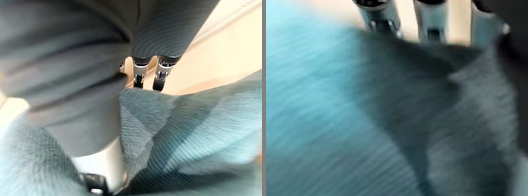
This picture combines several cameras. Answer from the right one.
Operator: Distance from camera to point (521, 186): does it exceed 20 cm? True or false?
Robot: false
Operator: Find the depth of point (522, 145).
Robot: around 7.3 cm
Operator: How far off is point (503, 126) from whoever took this picture?
Robot: around 11.6 cm
Operator: What's the z-distance of point (517, 105) from the camera?
Robot: around 6.8 cm
Operator: Give the 3D distance separating point (473, 60) and point (521, 186).
Robot: around 6.7 cm
Operator: How far away does point (473, 60) sit from the point where this was shot?
Robot: around 13.1 cm
